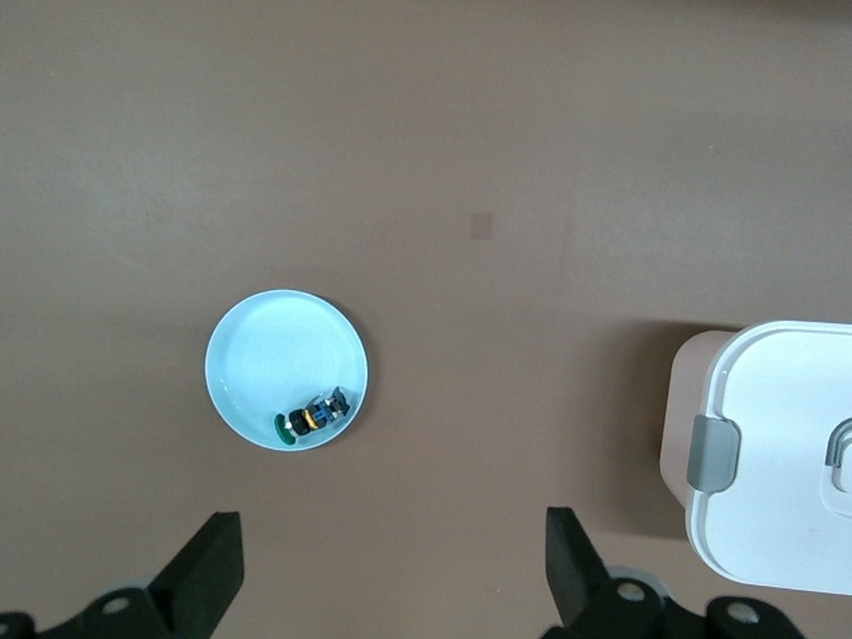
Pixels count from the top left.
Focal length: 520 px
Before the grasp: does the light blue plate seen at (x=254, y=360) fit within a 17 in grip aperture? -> Yes
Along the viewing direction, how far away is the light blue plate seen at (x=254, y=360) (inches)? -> It's 23.3 in away.
